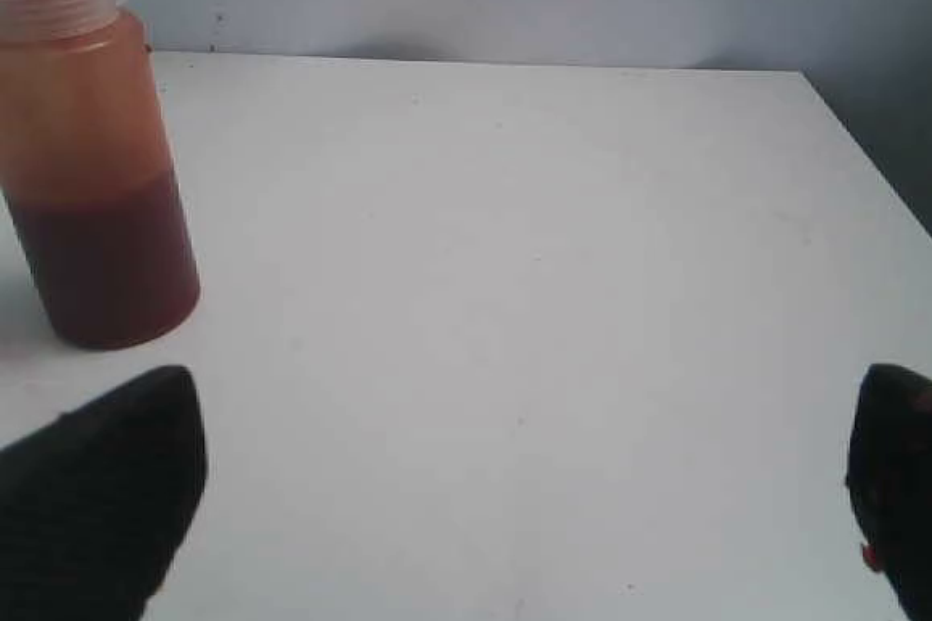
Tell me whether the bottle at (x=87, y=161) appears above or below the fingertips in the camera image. above
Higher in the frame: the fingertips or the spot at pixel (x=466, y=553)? the fingertips
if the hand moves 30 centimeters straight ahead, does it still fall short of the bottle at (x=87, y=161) no
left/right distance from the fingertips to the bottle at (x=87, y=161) 6.8 inches to the left
